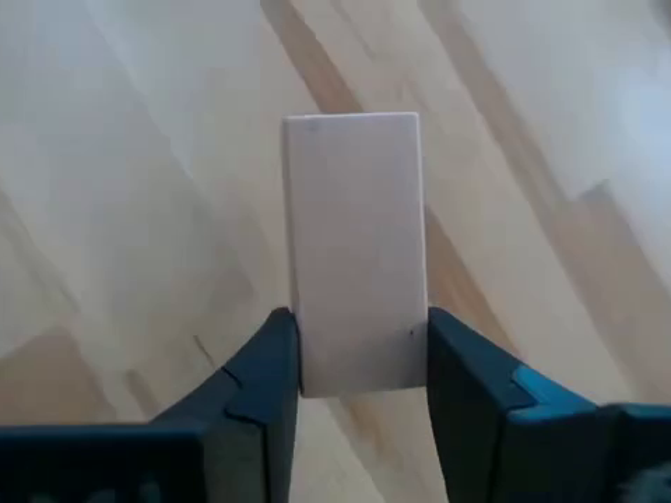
Estimate the distance between the camera and pixel (657, 186).
1. 15.3cm
2. 25.2cm
-> 1. 15.3cm
Pixel (3, 182) to pixel (21, 404), how far?
1. 6.2cm
2. 4.0cm
-> 1. 6.2cm
Looking from the camera, how much further away is pixel (235, 257) than pixel (667, 417)?
1. 9.1cm
2. 34.4cm
3. 17.7cm
4. 4.7cm
-> 1. 9.1cm
